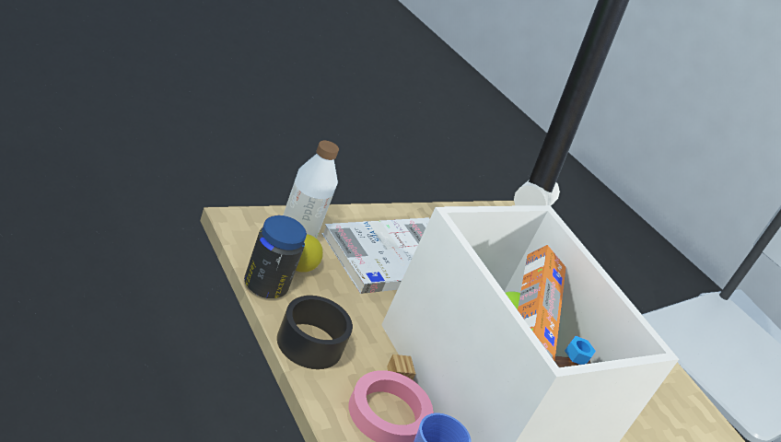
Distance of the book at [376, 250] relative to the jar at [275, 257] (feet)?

It comes to 0.8 ft.

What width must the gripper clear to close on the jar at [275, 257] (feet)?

About 0.2 ft across.

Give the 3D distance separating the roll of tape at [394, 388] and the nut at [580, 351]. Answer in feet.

Straight line: 0.8 ft.

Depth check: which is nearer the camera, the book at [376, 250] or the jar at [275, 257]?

the jar

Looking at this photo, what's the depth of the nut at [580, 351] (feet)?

3.9 ft from the camera.

